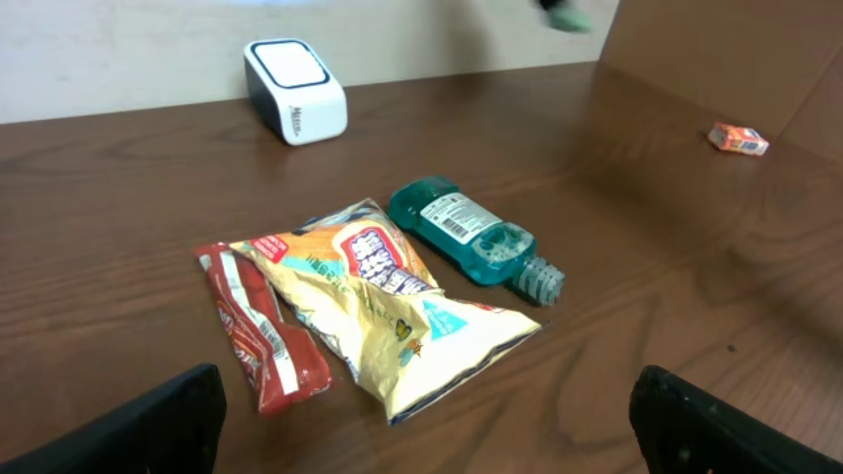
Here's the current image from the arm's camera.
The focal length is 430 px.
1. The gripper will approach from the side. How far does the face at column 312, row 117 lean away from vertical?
3°
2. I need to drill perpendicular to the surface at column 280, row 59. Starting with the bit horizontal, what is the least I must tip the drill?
72°
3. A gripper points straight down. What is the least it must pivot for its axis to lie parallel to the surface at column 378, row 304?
23°
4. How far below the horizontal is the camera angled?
39°
